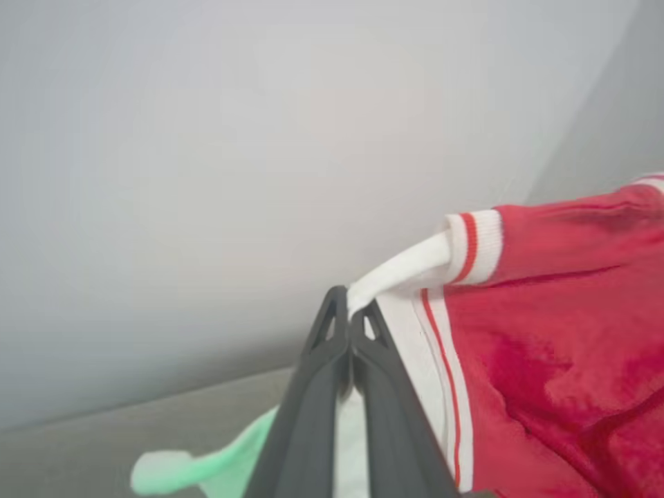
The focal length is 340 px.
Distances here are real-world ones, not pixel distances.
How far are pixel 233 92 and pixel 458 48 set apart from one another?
0.223 meters

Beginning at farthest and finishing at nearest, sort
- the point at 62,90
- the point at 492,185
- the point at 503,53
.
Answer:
the point at 492,185
the point at 503,53
the point at 62,90

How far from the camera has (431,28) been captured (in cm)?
30.6

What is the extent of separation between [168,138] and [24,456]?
26.7 cm

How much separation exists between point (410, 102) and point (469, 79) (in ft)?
0.233

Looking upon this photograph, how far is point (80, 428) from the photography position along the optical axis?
11.01 inches

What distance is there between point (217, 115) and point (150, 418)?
0.866ft

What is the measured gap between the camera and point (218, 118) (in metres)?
0.302

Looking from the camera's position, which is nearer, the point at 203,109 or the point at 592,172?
the point at 203,109

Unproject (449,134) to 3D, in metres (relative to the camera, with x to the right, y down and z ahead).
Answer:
(0.136, -0.134, 0.387)

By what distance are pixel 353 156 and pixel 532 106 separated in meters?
0.238

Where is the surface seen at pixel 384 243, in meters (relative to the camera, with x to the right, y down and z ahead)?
(0.073, -0.008, 0.472)

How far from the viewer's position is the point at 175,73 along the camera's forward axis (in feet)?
0.884

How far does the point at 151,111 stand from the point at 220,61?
0.071 meters

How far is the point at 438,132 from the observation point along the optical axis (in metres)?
0.382

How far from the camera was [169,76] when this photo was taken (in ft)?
0.886

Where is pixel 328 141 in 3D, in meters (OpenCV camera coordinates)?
(-0.004, -0.111, 0.348)

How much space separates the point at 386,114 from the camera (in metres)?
0.347

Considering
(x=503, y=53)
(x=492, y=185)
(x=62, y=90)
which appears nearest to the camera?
(x=62, y=90)

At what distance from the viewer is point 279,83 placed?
298mm

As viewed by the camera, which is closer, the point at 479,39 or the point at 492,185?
the point at 479,39

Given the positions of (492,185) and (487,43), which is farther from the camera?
(492,185)

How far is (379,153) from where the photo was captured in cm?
37.6
